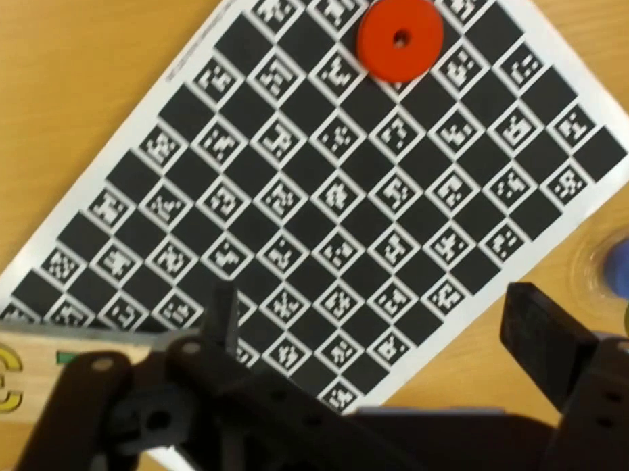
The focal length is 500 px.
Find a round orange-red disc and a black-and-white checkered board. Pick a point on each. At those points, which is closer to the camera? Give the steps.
Round orange-red disc: pixel (401, 34), depth ≈ 21.7 cm
Black-and-white checkered board: pixel (341, 189), depth ≈ 24.3 cm
Comparison: 21.7 < 24.3
Closer: round orange-red disc
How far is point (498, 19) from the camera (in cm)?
22.3
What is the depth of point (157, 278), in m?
0.25
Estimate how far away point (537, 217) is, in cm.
24.9
